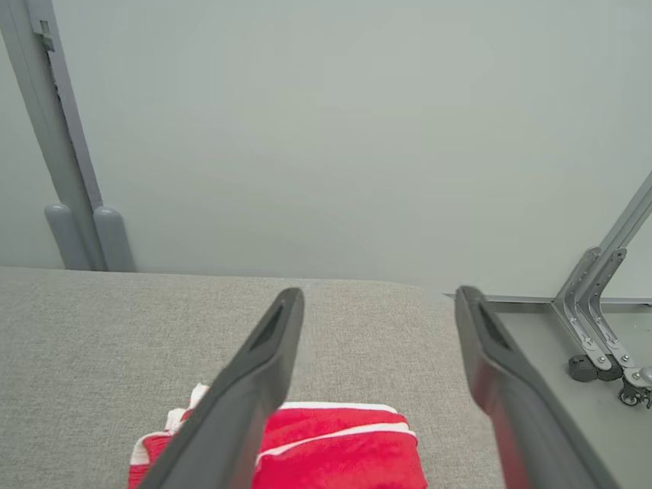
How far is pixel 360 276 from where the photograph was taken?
0.77 m

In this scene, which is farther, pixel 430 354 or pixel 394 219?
pixel 394 219

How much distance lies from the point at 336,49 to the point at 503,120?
0.28 meters

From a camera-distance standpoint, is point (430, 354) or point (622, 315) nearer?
point (430, 354)

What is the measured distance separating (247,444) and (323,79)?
545 mm

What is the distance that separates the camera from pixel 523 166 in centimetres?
63.8

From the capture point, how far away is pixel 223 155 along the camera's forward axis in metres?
0.60

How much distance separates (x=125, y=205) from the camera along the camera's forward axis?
2.127ft

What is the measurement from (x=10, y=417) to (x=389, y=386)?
0.786 ft

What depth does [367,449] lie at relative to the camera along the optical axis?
201 mm

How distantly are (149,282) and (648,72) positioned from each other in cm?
76.3

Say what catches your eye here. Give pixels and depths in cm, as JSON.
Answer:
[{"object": "garment", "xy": [342, 464], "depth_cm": 19.4}, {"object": "metal bracket", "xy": [594, 345], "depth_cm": 76.0}]

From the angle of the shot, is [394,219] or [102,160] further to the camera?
[394,219]

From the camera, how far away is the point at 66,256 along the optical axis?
689mm

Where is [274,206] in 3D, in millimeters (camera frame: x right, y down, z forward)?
(-86, -63, 662)

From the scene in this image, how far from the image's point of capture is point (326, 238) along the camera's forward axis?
0.71 m

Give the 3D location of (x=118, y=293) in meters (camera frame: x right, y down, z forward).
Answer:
(-0.176, 0.042, 0.341)

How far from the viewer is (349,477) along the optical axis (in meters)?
0.19
